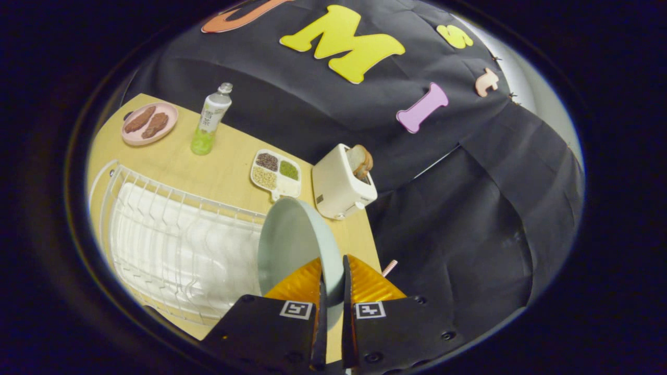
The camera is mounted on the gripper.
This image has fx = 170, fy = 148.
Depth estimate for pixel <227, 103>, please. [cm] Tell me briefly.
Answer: The depth is 26.0 cm.
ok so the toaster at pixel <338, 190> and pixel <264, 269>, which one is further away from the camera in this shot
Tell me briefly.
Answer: That would be the toaster at pixel <338, 190>.
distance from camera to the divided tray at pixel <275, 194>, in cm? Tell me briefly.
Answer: Its depth is about 46.3 cm.
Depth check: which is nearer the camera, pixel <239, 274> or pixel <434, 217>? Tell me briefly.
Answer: Pixel <239, 274> sits closer.
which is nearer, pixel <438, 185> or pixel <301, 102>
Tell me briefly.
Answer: Pixel <301, 102>.
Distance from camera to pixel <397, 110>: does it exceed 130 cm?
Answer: Nope
